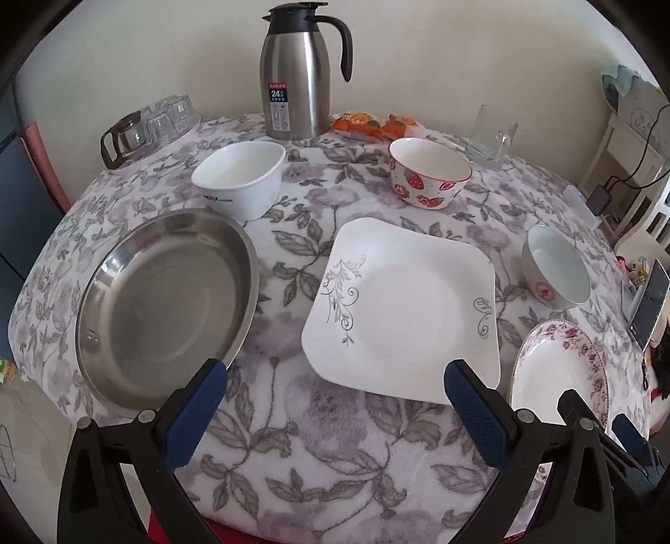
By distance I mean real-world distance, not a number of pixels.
| Euclidean distance the spot at (415, 370) to the spot at (186, 474) | 22.0 cm. |
| camera-to-spot at (295, 432) distance | 17.7 cm. |
| the spot at (377, 309) → the spot at (366, 96) length | 51.6 cm. |
| larger camera distance the spot at (235, 429) or the spot at (377, 309) | The spot at (377, 309). |
| camera proximity the spot at (277, 268) vs the spot at (186, 474) | The spot at (186, 474). |
